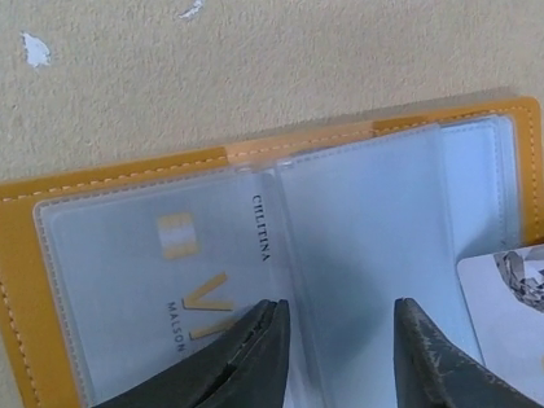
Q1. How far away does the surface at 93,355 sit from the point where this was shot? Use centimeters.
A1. 14.7

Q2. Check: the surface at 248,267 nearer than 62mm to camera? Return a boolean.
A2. false

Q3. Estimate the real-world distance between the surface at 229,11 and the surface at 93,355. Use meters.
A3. 0.093

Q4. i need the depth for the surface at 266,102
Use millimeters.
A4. 152

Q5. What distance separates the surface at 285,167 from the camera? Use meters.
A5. 0.154

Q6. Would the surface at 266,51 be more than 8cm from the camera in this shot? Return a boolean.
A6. true

